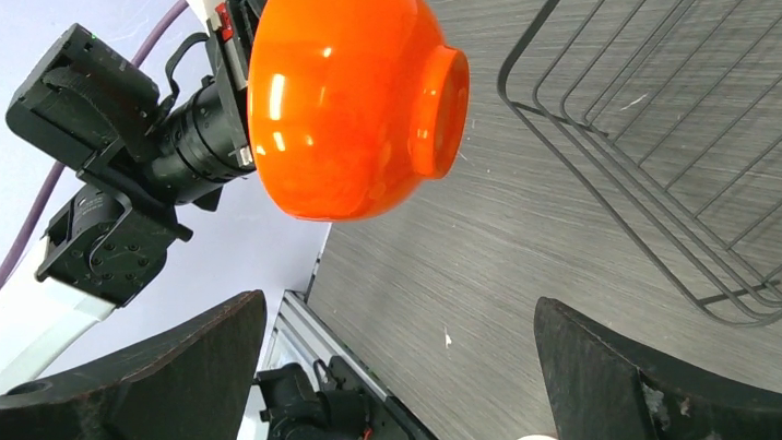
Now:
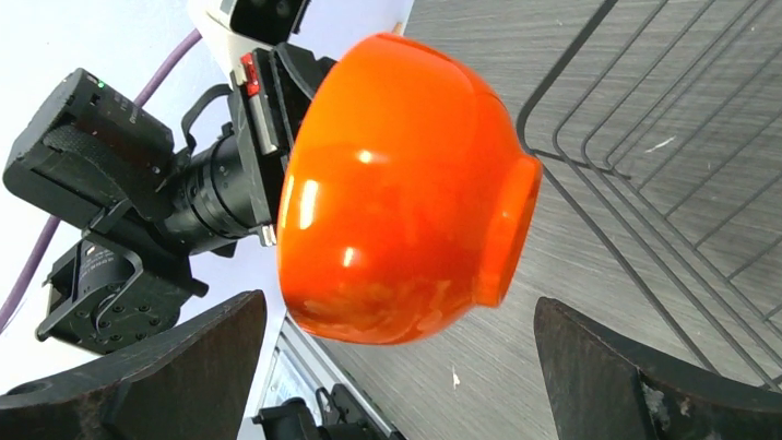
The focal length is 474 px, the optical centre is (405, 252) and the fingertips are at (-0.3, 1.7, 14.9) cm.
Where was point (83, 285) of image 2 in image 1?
[76, 227]
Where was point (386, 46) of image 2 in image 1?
out of view
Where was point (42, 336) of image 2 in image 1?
[40, 277]
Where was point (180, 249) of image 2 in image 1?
[167, 197]
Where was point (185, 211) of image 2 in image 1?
[170, 155]
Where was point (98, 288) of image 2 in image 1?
[90, 227]
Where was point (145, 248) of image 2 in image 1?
[135, 193]
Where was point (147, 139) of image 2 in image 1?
[135, 87]
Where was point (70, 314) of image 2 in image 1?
[65, 254]
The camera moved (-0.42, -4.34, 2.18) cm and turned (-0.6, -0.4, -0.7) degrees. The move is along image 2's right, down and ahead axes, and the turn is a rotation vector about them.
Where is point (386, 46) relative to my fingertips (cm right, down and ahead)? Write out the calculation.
In image 1: out of view, so can't triangulate
Depth by eye ≈ 13.6 cm
Right of the camera = (x - centre x) * depth / focal length = (386 - 405) * 13.6 / 474 = -0.5 cm
Down from the camera = (y - centre y) * depth / focal length = (46 - 252) * 13.6 / 474 = -5.9 cm
From the fingertips = (right, down, depth) - fingertips = (-0.5, -5.9, 13.6) - (-0.3, 1.7, 14.9) = (-0.2, -7.6, -1.3) cm
Between the fingers? no
